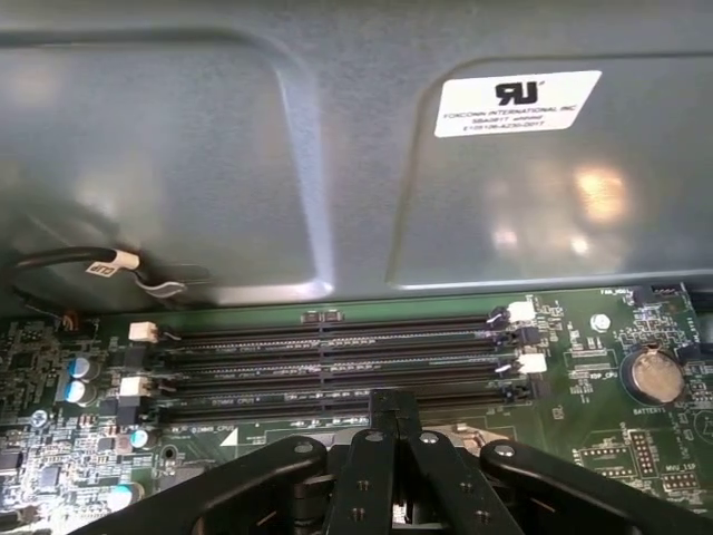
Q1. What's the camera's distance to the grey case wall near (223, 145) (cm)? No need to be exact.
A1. It's about 10 cm away.

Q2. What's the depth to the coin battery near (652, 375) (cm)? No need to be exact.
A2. It's about 17 cm away.

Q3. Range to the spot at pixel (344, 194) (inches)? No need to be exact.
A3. Estimated at 5 in.

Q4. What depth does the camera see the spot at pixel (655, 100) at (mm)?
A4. Roughly 90 mm from the viewpoint.

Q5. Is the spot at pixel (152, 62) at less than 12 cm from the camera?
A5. yep

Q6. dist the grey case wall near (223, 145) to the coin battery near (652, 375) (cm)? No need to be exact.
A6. Looks like 18 cm.

